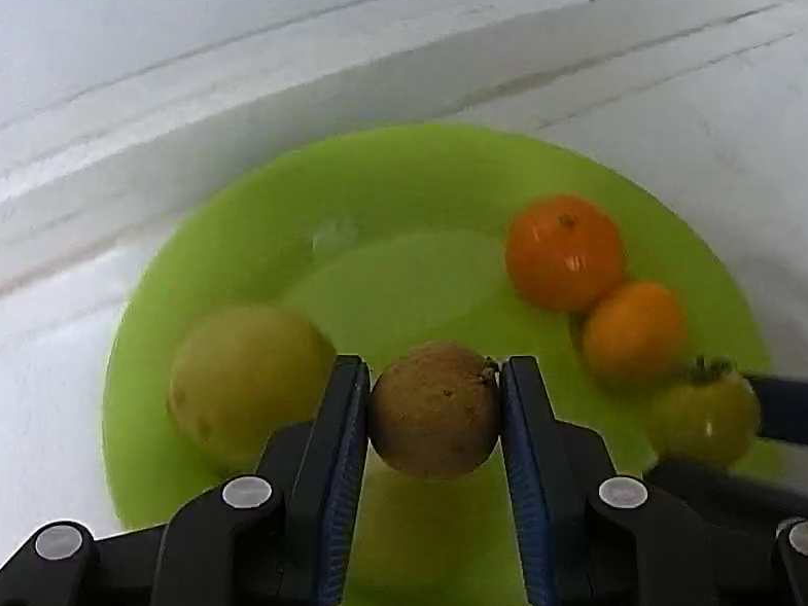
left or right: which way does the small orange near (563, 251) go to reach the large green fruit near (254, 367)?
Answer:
left
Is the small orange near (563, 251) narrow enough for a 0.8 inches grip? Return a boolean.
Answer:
false
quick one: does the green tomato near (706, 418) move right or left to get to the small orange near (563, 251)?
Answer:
left
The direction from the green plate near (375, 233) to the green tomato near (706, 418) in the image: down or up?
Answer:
down
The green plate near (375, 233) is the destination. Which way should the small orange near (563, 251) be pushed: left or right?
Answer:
left
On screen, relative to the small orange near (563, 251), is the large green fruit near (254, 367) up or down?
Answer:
down
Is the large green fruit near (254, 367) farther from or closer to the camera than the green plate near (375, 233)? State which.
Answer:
closer
